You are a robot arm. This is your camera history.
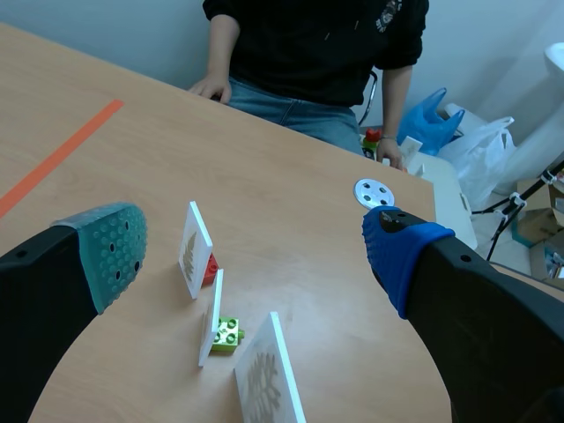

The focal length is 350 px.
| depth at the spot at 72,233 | 9.0 centimeters |
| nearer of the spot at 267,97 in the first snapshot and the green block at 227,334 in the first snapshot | The green block at 227,334 in the first snapshot |
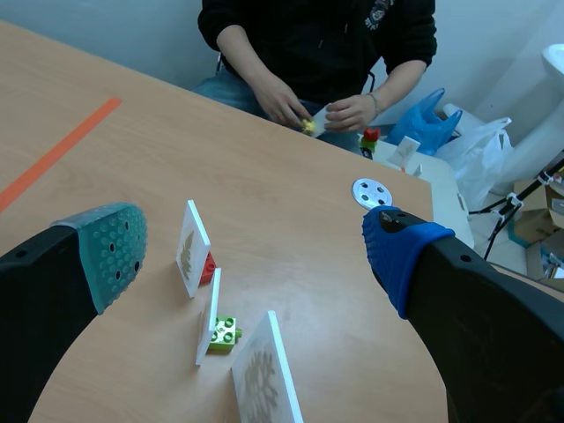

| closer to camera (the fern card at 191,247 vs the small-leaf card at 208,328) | The small-leaf card |
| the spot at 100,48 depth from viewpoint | 110.0 centimeters |
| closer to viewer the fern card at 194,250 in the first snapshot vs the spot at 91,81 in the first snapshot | The fern card at 194,250 in the first snapshot |
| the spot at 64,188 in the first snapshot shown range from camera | 46.0 centimeters |
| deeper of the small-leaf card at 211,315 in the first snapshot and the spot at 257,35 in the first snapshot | The spot at 257,35 in the first snapshot |
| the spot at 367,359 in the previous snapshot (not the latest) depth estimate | 42.3 centimeters |
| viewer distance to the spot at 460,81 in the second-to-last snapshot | 215.6 centimeters |
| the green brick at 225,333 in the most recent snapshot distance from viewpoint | 37.9 centimeters |
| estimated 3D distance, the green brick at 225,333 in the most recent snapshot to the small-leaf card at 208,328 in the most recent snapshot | 6.2 centimeters |
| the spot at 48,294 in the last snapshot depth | 8.5 centimeters |
